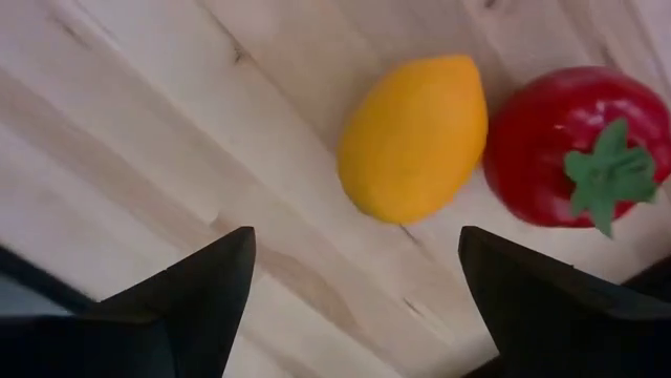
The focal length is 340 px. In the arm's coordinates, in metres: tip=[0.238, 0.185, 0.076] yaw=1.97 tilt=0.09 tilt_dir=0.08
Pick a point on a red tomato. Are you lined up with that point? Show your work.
Red tomato: pixel (556, 116)
Spot straight below the gripper: (362, 189)
Offset right in the picture ≈ 0.075 m
Offset up in the picture ≈ 0.031 m
Picture right, in the arm's axes = (cos(yaw), sin(yaw)) = (cos(1.97), sin(1.97)) = (-0.389, 0.921)
Picture up, in the arm's axes = (-sin(yaw), cos(yaw)) = (-0.921, -0.389)
Move = offset right × picture right + offset up × picture up = 0.075 × (-0.389, 0.921) + 0.031 × (-0.921, -0.389) = (-0.058, 0.057) m
Target = tip + move = (0.238, 0.185) + (-0.058, 0.057) = (0.180, 0.242) m
Distance to move = √((-0.058)² + 0.057²) = 0.081 m
Lined up (within 0.02 m)? 0.081 ≥ 0.02, so no
